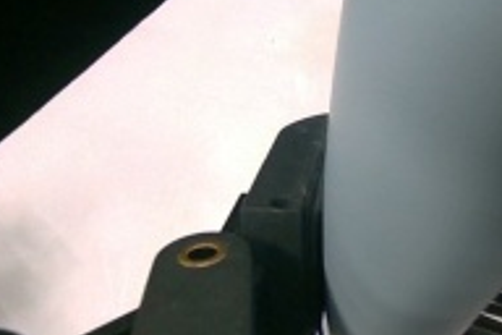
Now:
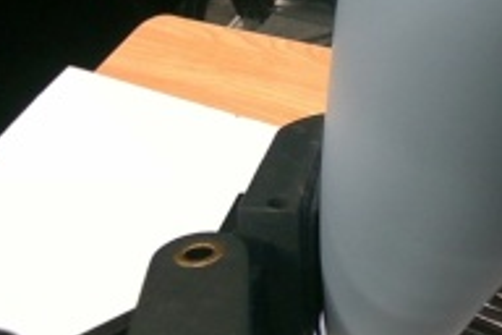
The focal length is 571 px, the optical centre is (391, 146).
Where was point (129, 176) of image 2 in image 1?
[266, 30]
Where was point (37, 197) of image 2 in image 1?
[195, 41]
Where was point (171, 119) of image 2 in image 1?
out of view
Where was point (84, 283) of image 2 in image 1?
[229, 99]
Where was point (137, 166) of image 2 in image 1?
[273, 23]
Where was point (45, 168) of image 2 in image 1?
[202, 22]
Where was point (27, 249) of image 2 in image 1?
[187, 75]
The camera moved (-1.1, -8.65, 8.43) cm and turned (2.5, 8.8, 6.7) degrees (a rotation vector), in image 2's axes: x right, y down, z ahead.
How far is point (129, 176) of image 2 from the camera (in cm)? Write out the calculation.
Same point in image 1: (266, 30)
Lens distortion: small
Corrected for the turn = (266, 30) rotated by (-2.5, -8.8, -6.7) degrees = (160, 72)
Parallax in y = 72 - 176 = -104 px
Pixels from centre = 72 - 146 = -74 px
Depth = (focal length * move down - pixels from centre * move ahead) / parallax = (571 * (-8.65) - (-74) * 8.43) / (-104) = (-4939.15 - (-623.82)) / (-104) = -4315.33 / (-104) = 41.5 cm
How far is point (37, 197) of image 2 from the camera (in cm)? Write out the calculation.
Same point in image 1: (195, 41)
Lens distortion: small
Corrected for the turn = (195, 41) rotated by (-2.5, -8.8, -6.7) degrees = (82, 90)
Parallax in y = 90 - 197 = -107 px
Pixels from centre = 90 - 146 = -56 px
Depth = (focal length * move down - pixels from centre * move ahead) / parallax = (571 * (-8.65) - (-56) * 8.43) / (-107) = (-4939.15 - (-472.08)) / (-107) = -4467.07 / (-107) = 41.7 cm
